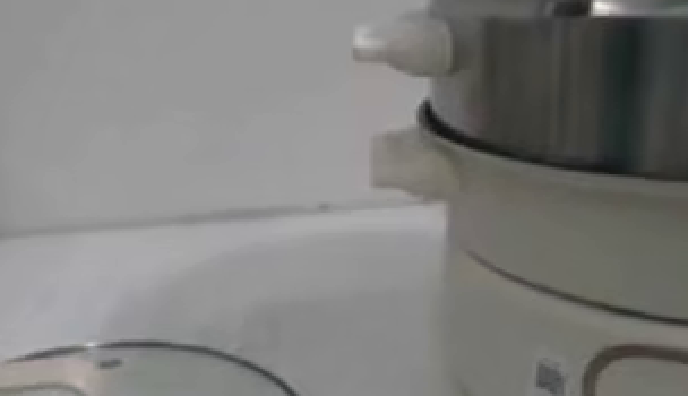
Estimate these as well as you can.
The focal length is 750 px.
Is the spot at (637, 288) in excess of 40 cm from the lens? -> No
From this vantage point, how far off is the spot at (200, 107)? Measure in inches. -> 27.3
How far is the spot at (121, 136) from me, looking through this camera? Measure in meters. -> 0.699
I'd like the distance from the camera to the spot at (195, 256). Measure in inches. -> 24.8
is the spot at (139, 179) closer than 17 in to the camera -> No
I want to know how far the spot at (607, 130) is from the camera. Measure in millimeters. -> 275
